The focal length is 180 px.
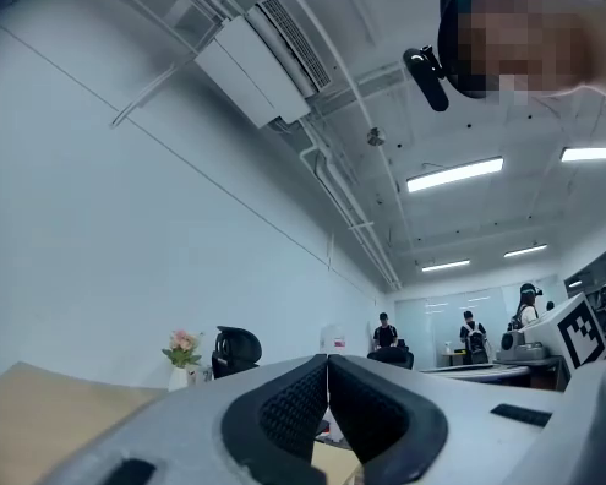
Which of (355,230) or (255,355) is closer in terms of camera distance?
(255,355)

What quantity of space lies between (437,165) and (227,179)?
3.110 meters

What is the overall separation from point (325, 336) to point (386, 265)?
253.4 cm

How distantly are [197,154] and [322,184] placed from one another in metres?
1.309

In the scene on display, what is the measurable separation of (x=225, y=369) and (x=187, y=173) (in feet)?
4.172

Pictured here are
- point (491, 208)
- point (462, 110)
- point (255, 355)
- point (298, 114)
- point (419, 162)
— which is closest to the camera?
point (255, 355)

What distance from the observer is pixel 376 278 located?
488.6 cm

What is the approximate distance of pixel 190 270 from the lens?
107.8 centimetres

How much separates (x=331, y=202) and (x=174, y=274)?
2763 millimetres

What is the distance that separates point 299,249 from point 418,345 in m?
4.602

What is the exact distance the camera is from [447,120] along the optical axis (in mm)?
1850

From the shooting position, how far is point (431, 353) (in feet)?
12.034

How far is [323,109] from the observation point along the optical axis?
192.0 cm

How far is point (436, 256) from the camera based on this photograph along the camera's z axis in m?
4.646

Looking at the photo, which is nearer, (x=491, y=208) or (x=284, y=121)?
(x=284, y=121)

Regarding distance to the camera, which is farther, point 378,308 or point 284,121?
point 378,308

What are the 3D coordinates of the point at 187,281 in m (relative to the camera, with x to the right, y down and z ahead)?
(-0.715, 0.224, 1.043)

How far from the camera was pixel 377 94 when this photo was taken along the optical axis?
5.355 feet

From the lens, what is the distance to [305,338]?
181.0 cm

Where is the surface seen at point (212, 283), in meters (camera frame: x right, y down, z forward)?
(-0.617, 0.267, 1.179)

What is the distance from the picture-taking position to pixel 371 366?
0.256 feet

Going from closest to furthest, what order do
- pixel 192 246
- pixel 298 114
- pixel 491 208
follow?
pixel 192 246 → pixel 298 114 → pixel 491 208

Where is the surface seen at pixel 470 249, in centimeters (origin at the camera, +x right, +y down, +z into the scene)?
(477.0, 8.6, 404.8)
